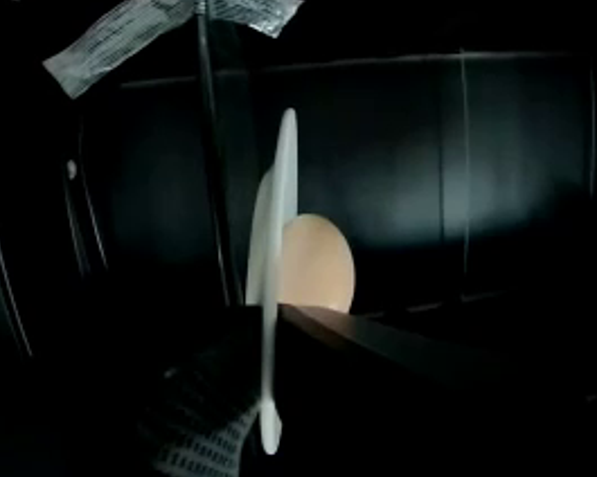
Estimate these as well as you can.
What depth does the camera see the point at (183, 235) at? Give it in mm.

357 mm.

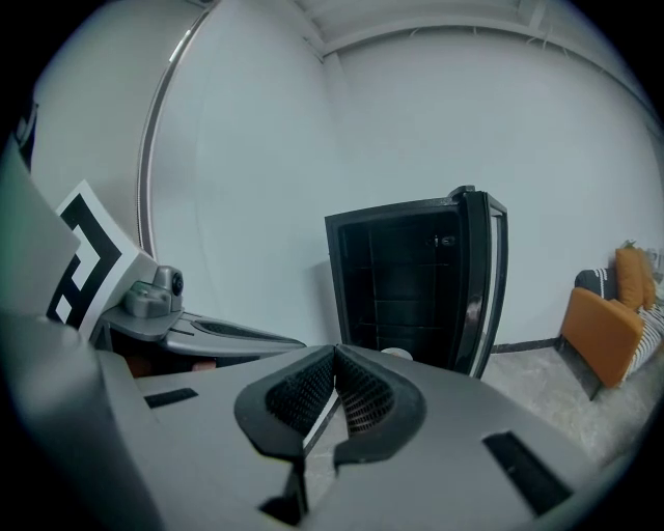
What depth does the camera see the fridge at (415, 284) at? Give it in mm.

655 mm.

